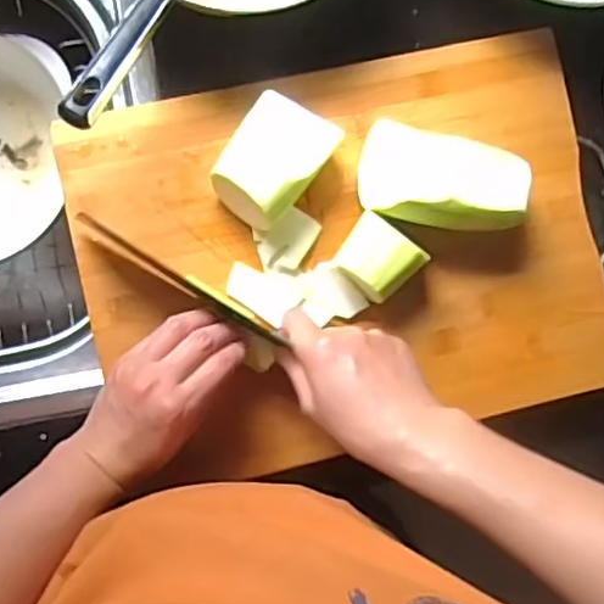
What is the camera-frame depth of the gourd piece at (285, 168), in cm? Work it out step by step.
Edge pixels: (307, 109), (231, 213)
True size across the view ≈ 9.1 cm
Size in pixels = √((307 − 231)² + (213 − 109)²) = 129 px
Focal length ≈ 720 px
Depth = focal length × true size ÷ size in pixels = 720 × 9.1 ÷ 129 = 50.8 cm
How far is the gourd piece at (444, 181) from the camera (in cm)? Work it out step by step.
Edge pixels: (358, 161), (528, 201)
True size across the view ≈ 12.8 cm
Size in pixels = √((528 − 358)² + (201 − 161)²) = 175 px
Depth = focal length × true size ÷ size in pixels = 720 × 12.8 ÷ 175 = 52.7 cm
